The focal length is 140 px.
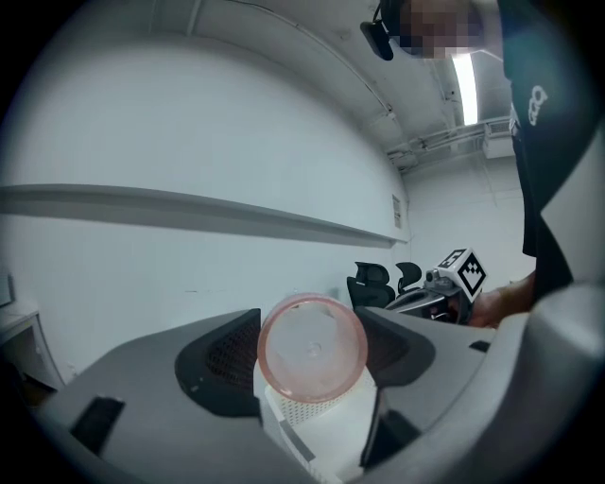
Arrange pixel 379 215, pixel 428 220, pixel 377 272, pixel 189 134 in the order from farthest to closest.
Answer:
1. pixel 428 220
2. pixel 379 215
3. pixel 377 272
4. pixel 189 134

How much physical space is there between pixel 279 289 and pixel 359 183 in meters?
1.327

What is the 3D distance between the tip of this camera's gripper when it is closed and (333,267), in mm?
1259

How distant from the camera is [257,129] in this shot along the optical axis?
2.496 feet

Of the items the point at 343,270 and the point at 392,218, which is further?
the point at 392,218

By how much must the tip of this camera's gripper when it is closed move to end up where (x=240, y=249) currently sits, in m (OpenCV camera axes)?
(-0.402, -0.006, 0.722)

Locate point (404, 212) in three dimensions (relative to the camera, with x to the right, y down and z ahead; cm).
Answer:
(191.4, -56.6, 241.0)

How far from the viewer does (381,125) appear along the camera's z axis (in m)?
1.562

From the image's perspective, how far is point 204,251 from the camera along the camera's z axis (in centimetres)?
70.4

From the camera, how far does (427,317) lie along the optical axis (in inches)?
6.60

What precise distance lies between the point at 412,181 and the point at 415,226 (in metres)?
0.977

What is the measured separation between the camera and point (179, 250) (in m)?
0.621

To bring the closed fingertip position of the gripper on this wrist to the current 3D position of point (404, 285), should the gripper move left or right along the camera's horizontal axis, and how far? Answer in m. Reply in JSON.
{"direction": "right", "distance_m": 0.675}

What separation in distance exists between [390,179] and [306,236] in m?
2.030

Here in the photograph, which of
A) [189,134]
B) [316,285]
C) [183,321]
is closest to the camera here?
[189,134]

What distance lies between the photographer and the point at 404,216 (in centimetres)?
238.5

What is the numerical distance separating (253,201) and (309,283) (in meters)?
0.759

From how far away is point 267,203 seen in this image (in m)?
0.802

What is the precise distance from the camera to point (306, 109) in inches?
40.55

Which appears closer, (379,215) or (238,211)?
(238,211)

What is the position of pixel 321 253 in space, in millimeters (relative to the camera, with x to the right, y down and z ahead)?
(150, 109, 1244)

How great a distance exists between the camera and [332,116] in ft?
4.116

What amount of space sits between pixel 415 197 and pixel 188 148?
136.33 inches

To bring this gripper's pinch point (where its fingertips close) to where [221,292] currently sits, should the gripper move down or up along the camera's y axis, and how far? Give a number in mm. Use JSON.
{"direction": "down", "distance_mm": 249}

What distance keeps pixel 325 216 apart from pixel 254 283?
697 mm

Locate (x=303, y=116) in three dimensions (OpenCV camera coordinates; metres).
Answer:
(-0.008, -1.083, 1.007)

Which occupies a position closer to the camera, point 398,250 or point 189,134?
point 189,134
